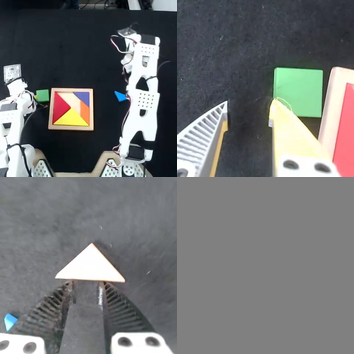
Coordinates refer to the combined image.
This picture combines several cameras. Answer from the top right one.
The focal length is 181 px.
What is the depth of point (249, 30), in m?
0.140
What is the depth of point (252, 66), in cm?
13.9
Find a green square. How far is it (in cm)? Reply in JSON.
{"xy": [299, 91], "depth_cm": 13.2}
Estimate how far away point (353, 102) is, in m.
0.135
